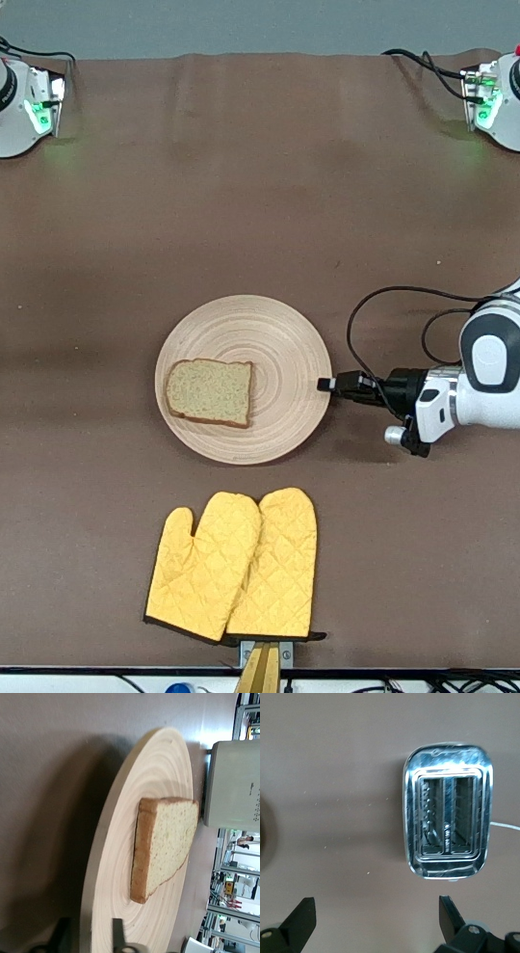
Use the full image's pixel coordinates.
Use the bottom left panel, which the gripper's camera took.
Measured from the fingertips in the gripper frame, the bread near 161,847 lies 73 millimeters to the right, 54 millimeters up and 126 millimeters forward.
